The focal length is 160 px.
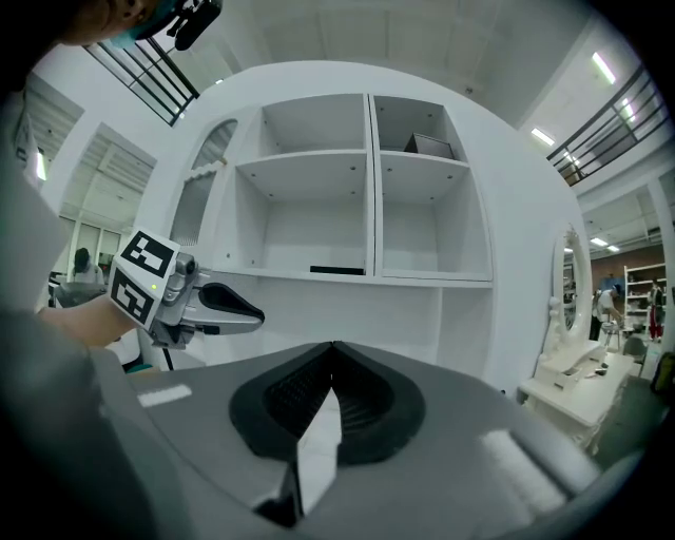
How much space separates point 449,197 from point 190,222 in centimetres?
83.2

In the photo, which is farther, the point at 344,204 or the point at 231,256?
the point at 344,204

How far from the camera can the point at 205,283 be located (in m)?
0.185

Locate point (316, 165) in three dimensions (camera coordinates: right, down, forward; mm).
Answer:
(-57, -292, 407)

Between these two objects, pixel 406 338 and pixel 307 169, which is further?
pixel 406 338

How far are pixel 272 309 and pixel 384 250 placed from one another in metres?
0.471

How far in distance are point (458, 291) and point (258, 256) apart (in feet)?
2.315

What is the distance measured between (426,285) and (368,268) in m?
0.124

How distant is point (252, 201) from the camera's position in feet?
1.654

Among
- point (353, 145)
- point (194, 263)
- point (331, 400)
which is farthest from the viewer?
point (353, 145)

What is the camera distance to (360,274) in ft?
1.085

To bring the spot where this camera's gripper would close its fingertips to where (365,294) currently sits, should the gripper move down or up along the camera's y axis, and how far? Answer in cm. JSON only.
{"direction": "down", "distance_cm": 4.3}

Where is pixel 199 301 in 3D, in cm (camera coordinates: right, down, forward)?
(-17.2, 4.3, 16.2)

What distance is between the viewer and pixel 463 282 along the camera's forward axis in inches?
11.45

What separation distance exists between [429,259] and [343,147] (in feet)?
2.011

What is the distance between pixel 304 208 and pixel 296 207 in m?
0.033

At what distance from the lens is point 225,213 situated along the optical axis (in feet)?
1.278

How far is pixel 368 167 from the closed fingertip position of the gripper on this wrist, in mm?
391

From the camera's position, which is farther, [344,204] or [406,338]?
[344,204]

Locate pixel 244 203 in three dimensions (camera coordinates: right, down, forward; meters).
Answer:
(-0.306, -0.212, 0.462)

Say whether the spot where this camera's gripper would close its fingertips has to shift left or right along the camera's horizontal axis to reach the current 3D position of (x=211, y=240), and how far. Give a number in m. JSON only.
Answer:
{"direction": "left", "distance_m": 0.324}

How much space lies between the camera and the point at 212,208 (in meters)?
0.366

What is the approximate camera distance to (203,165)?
0.407 metres

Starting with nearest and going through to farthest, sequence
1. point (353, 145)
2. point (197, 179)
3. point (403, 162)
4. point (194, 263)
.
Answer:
point (194, 263) → point (403, 162) → point (197, 179) → point (353, 145)

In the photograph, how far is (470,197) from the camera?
334 mm

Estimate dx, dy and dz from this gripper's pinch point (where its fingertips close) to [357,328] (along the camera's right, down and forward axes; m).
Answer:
(0.078, 0.162, 0.429)

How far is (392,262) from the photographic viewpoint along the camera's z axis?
21.62 inches
